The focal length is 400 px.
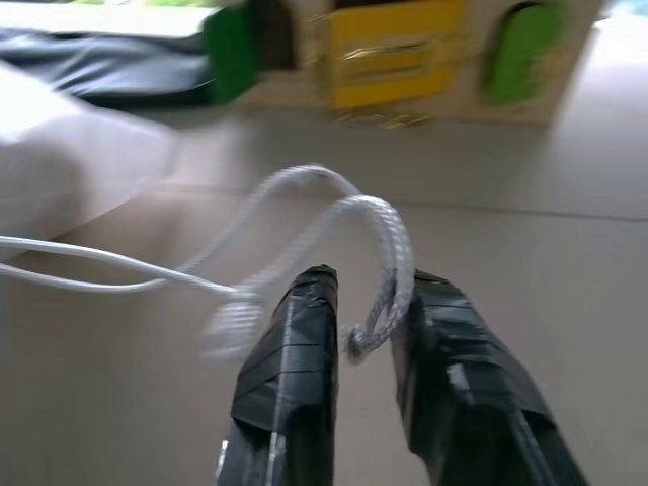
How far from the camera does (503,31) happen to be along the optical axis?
0.285 meters

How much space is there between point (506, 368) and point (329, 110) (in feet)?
1.052

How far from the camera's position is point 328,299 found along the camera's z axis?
0.075 metres

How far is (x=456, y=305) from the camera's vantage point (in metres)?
0.071

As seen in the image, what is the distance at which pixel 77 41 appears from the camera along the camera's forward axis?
36.8 centimetres

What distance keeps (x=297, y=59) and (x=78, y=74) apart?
0.194 meters

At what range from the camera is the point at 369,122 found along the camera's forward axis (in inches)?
13.22

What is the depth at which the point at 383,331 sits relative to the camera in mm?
78

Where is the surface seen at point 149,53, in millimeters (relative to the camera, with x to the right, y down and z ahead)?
(-155, -173, 360)

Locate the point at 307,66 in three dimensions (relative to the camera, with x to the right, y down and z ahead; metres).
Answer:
(-0.009, -0.144, 0.324)

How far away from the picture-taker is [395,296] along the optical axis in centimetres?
7.8

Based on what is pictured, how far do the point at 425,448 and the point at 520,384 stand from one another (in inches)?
0.76

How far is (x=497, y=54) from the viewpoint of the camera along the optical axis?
29.3 cm

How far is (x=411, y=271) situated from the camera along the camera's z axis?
0.078 metres

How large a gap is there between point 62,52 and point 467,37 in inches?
13.77

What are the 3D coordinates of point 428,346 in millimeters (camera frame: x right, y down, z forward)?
(18, 17, 65)
